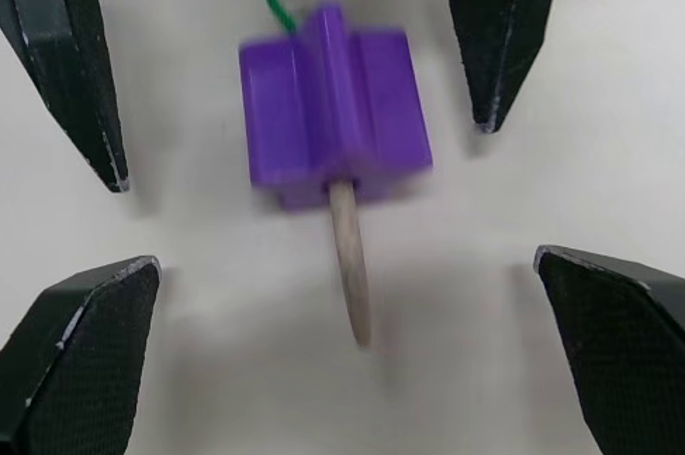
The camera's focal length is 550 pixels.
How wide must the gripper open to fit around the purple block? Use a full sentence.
Width-wise, the purple block comes in at 33 millimeters.
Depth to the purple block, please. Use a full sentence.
The picture puts the purple block at a depth of 96 millimeters.
